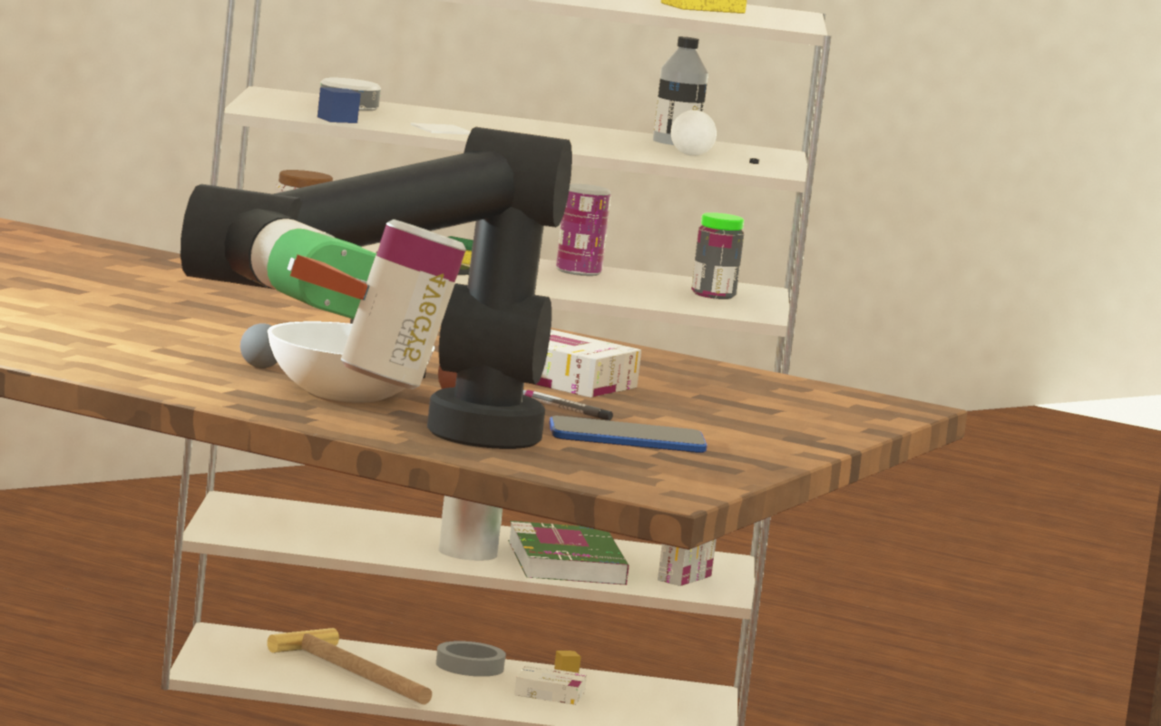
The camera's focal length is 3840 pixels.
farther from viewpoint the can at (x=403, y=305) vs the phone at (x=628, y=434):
phone
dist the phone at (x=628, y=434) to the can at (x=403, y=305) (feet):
1.8
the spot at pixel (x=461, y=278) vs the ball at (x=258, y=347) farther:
spot at pixel (x=461, y=278)
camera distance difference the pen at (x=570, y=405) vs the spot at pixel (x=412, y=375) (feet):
2.0
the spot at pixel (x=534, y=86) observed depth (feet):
23.0
